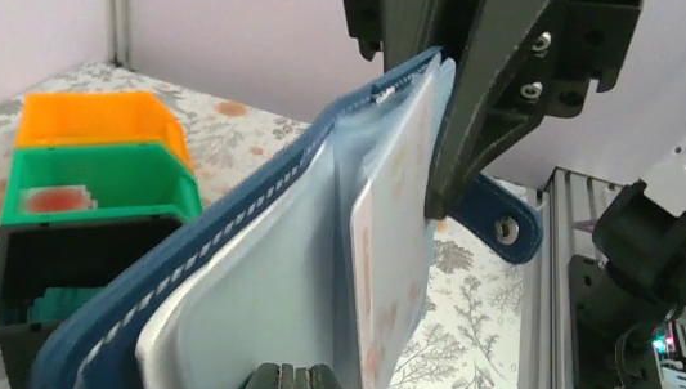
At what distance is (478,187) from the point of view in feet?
0.636

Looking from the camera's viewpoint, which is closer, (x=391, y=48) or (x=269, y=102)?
(x=391, y=48)

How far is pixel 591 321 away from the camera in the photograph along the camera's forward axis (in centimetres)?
54.9

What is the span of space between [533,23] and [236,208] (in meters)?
0.119

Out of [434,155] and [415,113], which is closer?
[415,113]

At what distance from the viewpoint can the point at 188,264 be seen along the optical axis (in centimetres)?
7.6

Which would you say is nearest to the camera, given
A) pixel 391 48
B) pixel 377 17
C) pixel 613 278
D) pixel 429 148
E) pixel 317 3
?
pixel 429 148

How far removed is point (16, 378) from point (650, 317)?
0.522m

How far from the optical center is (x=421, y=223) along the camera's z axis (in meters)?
0.160

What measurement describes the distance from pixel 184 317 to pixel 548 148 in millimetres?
814

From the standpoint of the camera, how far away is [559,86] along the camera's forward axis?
207 mm

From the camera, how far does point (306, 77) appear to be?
0.862 meters

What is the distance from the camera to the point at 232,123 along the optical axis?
2.567 feet

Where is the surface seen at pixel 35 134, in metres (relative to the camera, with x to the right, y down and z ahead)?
(-0.336, -0.066, 0.575)

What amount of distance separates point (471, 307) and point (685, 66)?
1.400 feet

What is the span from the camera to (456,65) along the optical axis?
182mm

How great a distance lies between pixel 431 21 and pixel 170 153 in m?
0.443

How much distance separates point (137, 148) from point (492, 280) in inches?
15.52

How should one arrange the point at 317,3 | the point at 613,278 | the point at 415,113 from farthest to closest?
1. the point at 317,3
2. the point at 613,278
3. the point at 415,113

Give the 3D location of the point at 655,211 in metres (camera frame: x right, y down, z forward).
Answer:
(0.252, 0.014, 0.477)

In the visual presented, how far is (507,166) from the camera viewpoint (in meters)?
0.854

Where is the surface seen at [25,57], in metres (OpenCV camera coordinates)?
(-0.448, -0.194, 0.739)

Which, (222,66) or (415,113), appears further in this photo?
(222,66)
